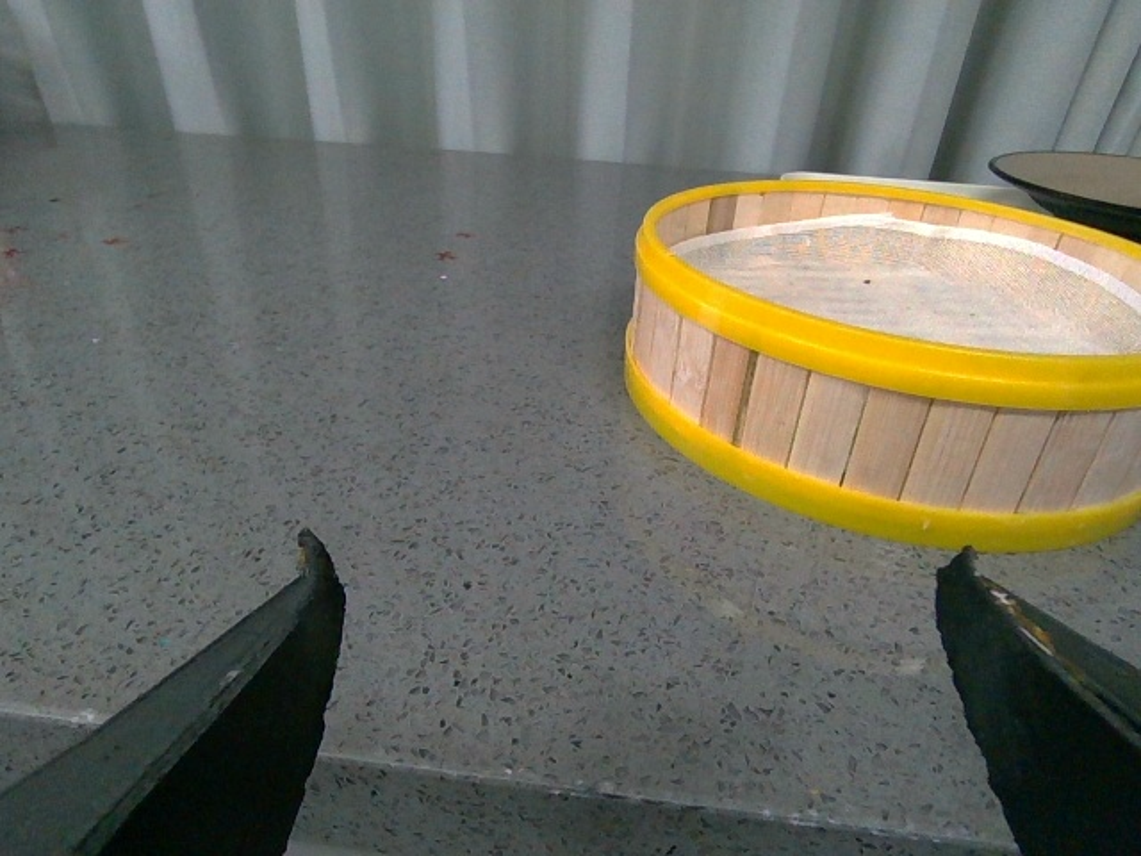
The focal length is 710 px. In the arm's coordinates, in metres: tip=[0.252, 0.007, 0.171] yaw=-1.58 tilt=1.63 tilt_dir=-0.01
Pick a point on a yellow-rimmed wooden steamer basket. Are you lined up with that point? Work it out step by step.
Yellow-rimmed wooden steamer basket: at (888, 436)
Spot straight below the gripper: below the image
Gap right in the image ≈ 0.088 m
Gap up in the image ≈ 0.110 m
Image right, in the arm's axes = (cos(yaw), sin(yaw)) = (cos(-1.58), sin(-1.58)) = (-0.009, -1.000)
Image up, in the arm's axes = (-sin(yaw), cos(yaw)) = (1.000, -0.009)
Move = gap right · image right + gap up · image up = 0.088 · (-0.009, -1.000) + 0.110 · (1.000, -0.009) = (0.109, -0.089) m
Goal = tip + move = (0.252, 0.007) + (0.109, -0.089) = (0.361, -0.082) m
Distance to move = √(0.109² + (-0.089)²) = 0.141 m
Lined up (within 0.02 m)? 0.141 ≥ 0.02, so no
